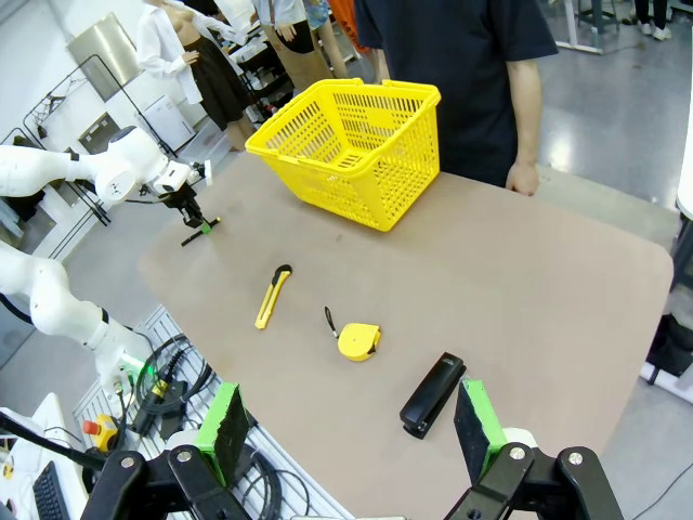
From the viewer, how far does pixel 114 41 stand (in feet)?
9.811

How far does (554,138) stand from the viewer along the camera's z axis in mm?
2035

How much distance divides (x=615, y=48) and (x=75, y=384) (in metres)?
5.018

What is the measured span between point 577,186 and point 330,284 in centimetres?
168.7

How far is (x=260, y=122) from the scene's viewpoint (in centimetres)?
320.7

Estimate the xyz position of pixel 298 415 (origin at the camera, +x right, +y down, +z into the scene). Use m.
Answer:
(-0.075, 0.229, 0.580)

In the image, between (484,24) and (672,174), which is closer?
(484,24)

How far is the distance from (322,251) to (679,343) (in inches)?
50.66

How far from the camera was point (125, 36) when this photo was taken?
9.979 ft

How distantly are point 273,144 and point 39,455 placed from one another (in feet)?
3.902

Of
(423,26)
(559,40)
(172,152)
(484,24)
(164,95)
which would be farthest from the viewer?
(172,152)

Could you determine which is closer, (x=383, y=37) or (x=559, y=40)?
(x=383, y=37)

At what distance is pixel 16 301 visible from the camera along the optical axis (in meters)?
2.832

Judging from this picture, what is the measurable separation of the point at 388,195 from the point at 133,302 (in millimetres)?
2454

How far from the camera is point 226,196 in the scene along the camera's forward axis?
3.498 feet

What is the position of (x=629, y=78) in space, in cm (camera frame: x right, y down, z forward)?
(209.3, -140.3, 210.7)

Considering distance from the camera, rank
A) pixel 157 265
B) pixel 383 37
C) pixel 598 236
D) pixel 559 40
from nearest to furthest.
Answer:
1. pixel 598 236
2. pixel 383 37
3. pixel 157 265
4. pixel 559 40

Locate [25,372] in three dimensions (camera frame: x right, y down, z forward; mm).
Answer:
(-2990, 966, 2674)

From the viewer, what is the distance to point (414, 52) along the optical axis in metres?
0.762

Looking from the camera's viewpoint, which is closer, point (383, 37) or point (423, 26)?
point (423, 26)

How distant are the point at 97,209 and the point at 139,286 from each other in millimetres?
1636

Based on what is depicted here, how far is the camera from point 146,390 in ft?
2.962

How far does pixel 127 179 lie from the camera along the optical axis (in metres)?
0.754
